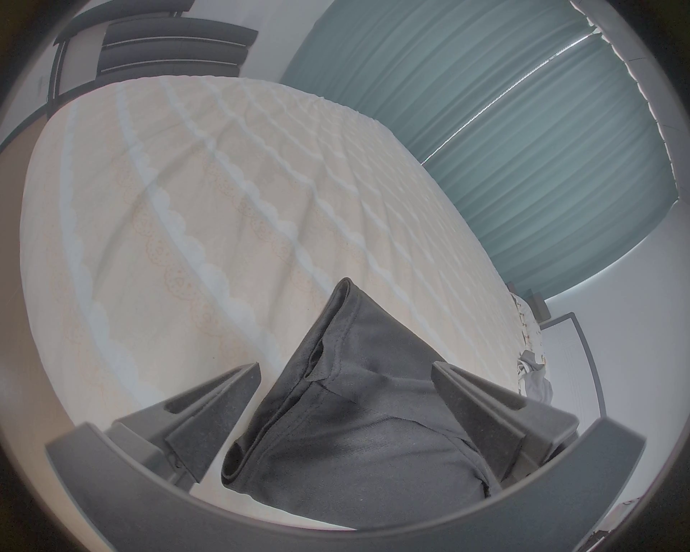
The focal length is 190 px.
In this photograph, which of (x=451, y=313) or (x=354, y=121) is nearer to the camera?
(x=451, y=313)

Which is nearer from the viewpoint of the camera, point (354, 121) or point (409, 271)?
point (409, 271)

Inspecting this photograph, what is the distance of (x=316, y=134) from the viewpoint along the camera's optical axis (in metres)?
0.308

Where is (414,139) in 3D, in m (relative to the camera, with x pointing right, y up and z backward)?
(0.549, 1.057, -1.196)

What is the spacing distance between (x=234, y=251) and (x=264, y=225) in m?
0.039

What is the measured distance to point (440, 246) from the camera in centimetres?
42.3

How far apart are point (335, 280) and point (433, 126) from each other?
1.586 metres

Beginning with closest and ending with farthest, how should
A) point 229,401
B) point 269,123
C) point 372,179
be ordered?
point 229,401, point 269,123, point 372,179

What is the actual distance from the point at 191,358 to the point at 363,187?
0.323m

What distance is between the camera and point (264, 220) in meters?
0.153

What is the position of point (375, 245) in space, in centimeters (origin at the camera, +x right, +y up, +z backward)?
(4.2, 4.0, -24.4)

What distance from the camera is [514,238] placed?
1187 millimetres

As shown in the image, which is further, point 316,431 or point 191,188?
point 191,188

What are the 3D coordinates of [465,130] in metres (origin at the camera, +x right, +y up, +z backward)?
(0.878, 1.053, -0.984)

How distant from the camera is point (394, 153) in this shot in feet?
2.138

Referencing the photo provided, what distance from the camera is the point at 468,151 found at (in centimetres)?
105.9

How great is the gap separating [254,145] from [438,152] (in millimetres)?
1504

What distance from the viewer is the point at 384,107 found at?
3.774 feet

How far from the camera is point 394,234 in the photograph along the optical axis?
11.45 inches

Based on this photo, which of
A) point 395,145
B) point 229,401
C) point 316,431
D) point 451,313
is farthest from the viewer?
point 395,145

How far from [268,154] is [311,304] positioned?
0.191m

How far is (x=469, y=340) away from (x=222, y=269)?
406 mm

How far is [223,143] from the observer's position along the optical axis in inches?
6.22
